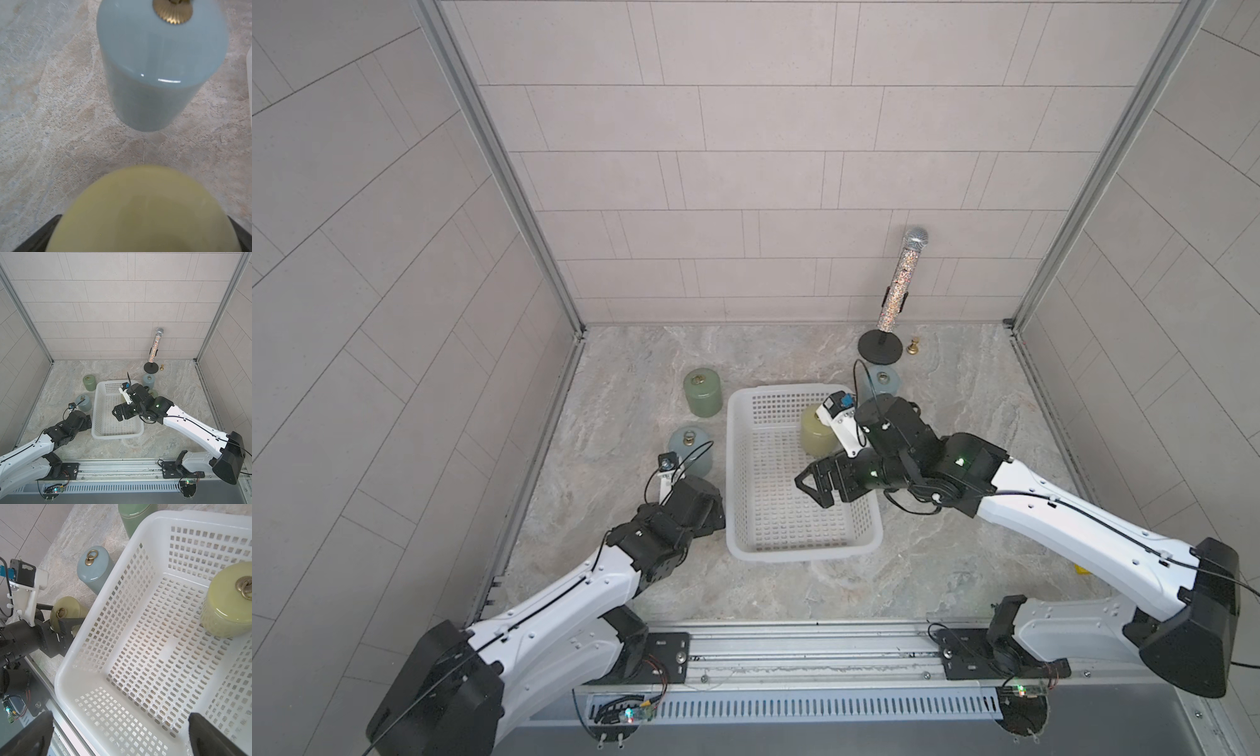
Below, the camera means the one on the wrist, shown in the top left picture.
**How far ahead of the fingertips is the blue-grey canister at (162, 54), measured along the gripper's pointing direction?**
0.025 meters

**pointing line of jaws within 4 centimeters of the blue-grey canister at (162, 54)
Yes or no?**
no

